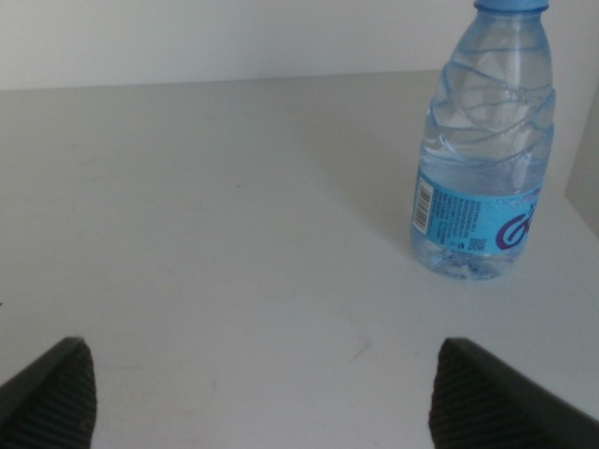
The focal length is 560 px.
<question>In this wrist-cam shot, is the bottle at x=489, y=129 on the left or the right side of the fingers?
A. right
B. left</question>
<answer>A</answer>
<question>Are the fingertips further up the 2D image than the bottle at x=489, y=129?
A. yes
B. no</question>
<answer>B</answer>
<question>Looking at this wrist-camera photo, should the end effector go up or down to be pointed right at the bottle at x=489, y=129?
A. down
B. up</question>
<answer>B</answer>
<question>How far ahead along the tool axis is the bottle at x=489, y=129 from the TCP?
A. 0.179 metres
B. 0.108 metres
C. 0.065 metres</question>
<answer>A</answer>
